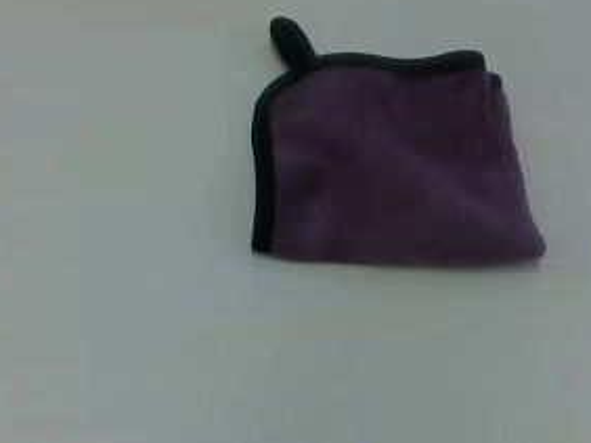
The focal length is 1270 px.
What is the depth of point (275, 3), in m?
0.637
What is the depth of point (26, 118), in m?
0.594
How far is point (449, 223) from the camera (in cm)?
56.0
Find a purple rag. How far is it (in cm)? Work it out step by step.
Position in the image: (397, 158)
Edge pixels: (251, 137), (517, 151)
Span in the image = sqrt((517 - 251)^2 + (151 - 137)^2) = 266 px
Real span: about 12.1 cm
Distance = focal length * real span / span in the image = 1270 * 12.1 / 266 = 57.8 cm
